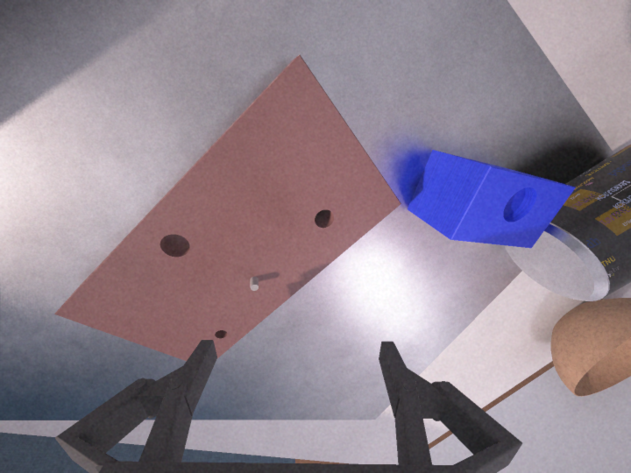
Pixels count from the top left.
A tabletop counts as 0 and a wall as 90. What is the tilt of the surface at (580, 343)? 68°
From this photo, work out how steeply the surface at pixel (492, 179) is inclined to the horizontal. 0°
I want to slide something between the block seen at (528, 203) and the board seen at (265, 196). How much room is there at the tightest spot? 2.2 centimetres
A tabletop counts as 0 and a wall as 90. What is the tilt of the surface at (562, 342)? 51°
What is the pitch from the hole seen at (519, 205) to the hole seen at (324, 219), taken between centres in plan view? 10.8 centimetres
